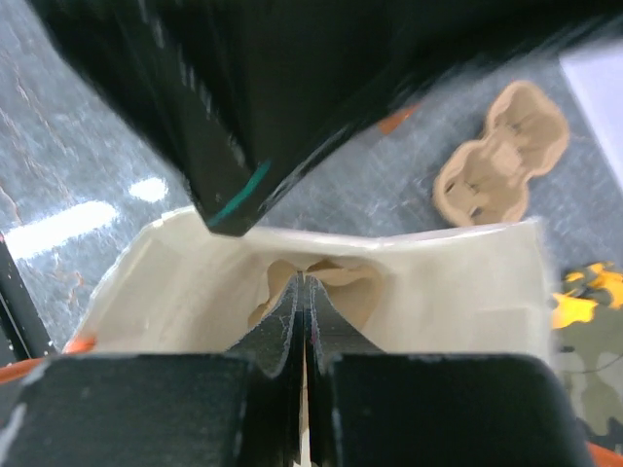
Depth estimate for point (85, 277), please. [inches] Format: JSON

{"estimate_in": 13.3}

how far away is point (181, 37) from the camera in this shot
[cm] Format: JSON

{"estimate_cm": 6.8}

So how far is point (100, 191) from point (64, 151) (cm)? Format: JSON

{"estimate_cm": 4.9}

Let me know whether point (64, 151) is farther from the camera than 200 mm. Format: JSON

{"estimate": true}

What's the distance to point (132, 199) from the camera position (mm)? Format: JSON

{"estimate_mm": 358}

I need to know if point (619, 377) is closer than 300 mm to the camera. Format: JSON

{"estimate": false}

